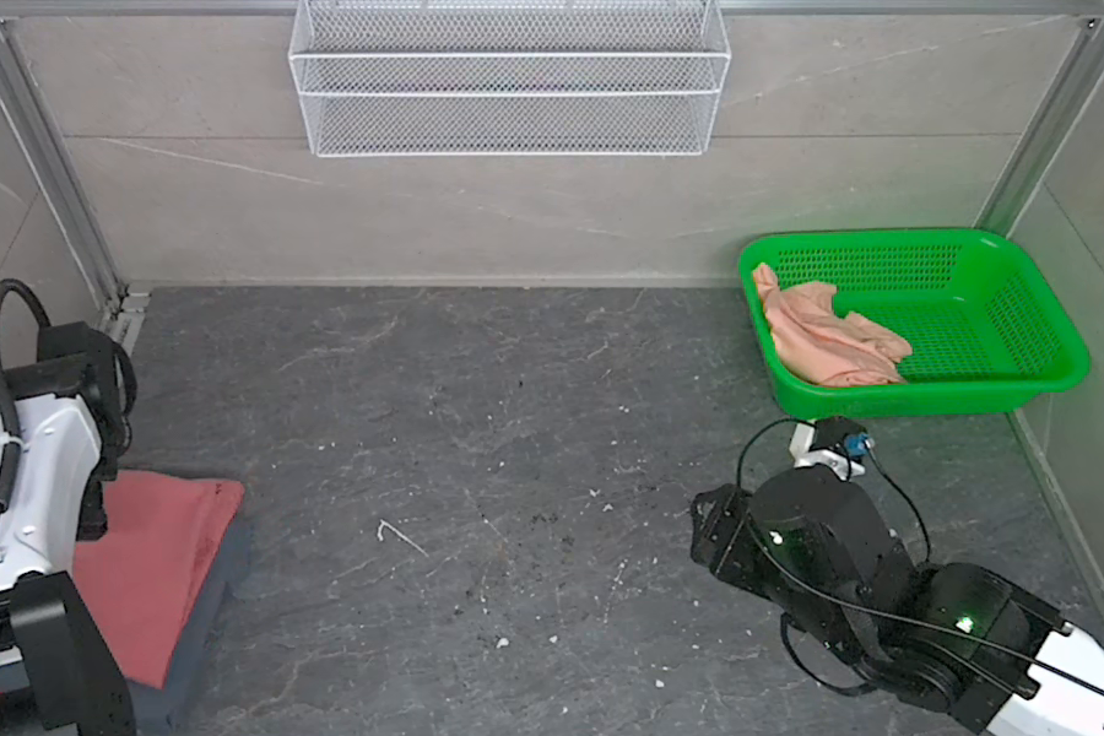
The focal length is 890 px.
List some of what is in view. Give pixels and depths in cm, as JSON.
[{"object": "green plastic laundry basket", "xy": [859, 324], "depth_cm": 115.4}]
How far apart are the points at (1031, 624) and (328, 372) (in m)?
0.829
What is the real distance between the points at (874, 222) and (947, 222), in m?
0.102
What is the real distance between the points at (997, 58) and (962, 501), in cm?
50.4
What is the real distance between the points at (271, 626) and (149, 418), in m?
0.332
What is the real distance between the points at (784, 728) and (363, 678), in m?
0.412
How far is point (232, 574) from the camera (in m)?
0.935
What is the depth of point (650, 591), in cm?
94.6
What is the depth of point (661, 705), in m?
0.873
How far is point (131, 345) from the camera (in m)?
1.178
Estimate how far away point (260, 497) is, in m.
1.020
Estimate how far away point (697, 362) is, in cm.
115.1
